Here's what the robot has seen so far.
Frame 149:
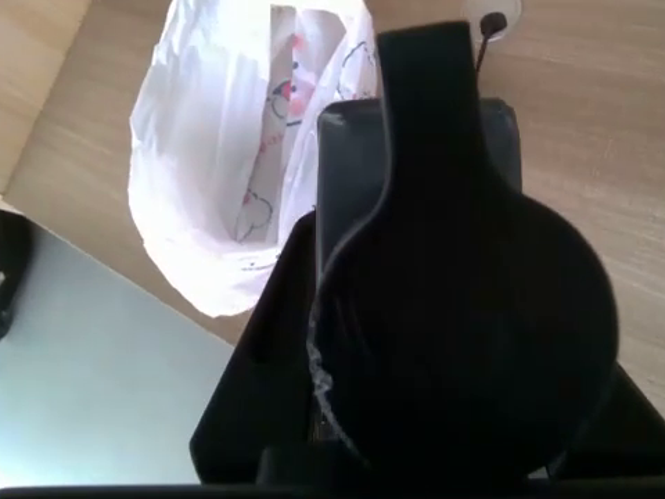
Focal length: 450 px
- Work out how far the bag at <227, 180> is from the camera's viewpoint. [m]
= 0.500
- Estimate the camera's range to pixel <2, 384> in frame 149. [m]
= 1.674
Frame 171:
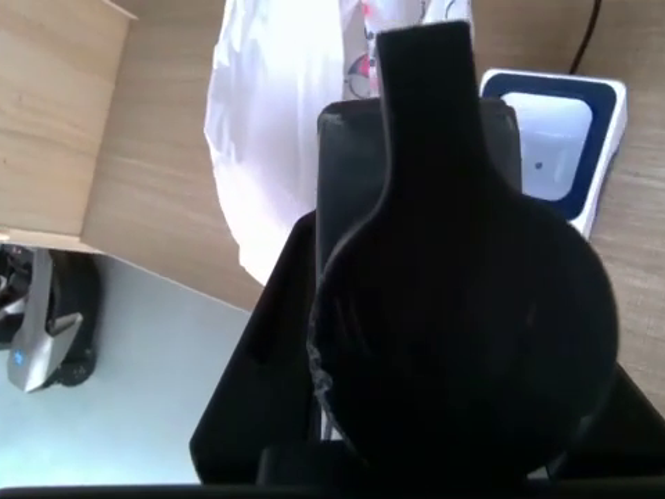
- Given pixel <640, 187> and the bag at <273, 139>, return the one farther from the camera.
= bag at <273, 139>
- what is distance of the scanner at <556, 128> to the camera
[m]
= 0.297
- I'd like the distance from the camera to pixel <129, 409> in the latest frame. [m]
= 1.638
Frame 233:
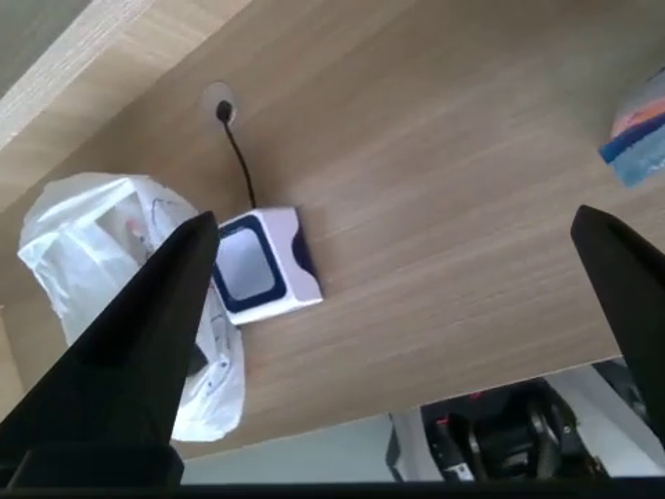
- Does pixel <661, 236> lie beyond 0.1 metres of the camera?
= Yep.
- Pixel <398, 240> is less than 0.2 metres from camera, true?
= Nope.
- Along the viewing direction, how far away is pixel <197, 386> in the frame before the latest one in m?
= 1.496
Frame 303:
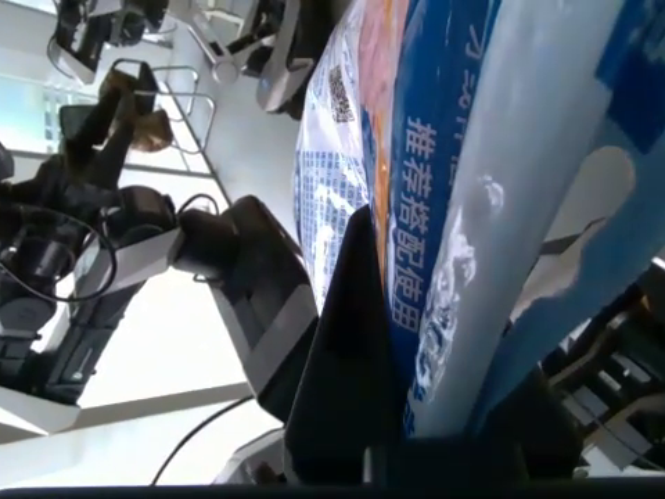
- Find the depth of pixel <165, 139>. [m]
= 3.017
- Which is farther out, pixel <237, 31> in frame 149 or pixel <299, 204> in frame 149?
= pixel <237, 31> in frame 149
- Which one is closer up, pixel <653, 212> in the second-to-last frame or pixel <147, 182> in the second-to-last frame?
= pixel <653, 212> in the second-to-last frame
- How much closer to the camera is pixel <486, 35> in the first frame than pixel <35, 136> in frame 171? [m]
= 0.178
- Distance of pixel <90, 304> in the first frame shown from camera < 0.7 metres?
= Nope.
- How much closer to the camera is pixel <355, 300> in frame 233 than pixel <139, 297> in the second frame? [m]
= 1.219
